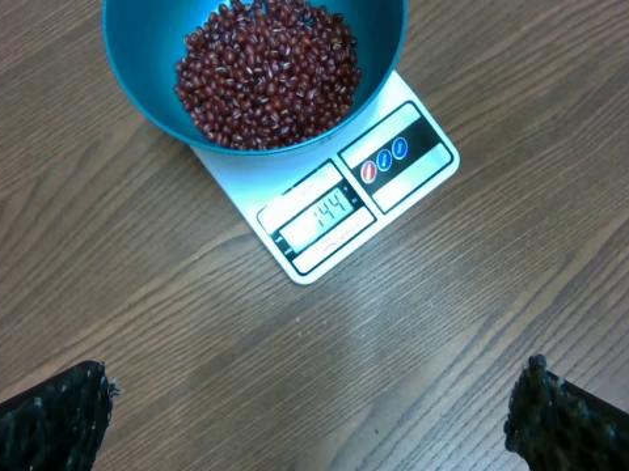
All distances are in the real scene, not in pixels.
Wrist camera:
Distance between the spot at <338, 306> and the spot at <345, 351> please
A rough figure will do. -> Approximately 3 cm
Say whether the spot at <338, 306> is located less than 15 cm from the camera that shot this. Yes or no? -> No
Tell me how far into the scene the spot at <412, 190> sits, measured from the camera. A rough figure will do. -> Approximately 31 cm
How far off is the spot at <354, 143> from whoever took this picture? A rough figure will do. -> Approximately 30 cm
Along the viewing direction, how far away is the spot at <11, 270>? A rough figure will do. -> Approximately 32 cm
